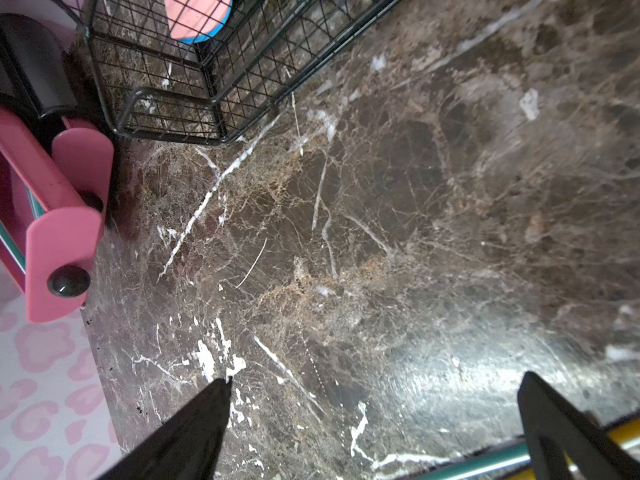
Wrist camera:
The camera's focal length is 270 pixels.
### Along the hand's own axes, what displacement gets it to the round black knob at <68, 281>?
left 31.6 centimetres, down 7.5 centimetres and forward 17.4 centimetres

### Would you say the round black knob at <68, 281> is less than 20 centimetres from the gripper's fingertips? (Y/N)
N

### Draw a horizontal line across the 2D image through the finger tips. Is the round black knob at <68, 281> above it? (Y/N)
Y

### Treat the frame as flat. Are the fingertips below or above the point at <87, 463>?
above

